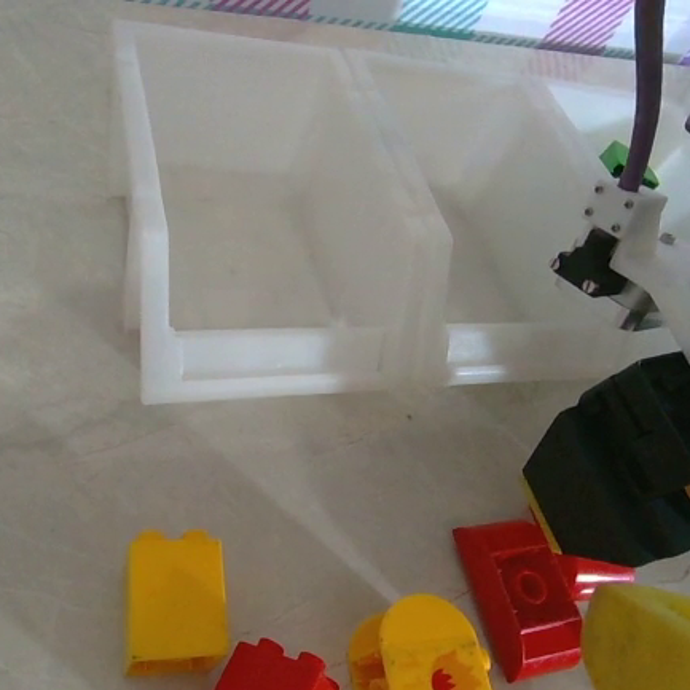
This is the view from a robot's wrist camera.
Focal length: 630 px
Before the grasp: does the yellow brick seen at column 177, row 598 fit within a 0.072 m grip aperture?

yes

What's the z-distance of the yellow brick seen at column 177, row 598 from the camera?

Depth: 20.4 cm.

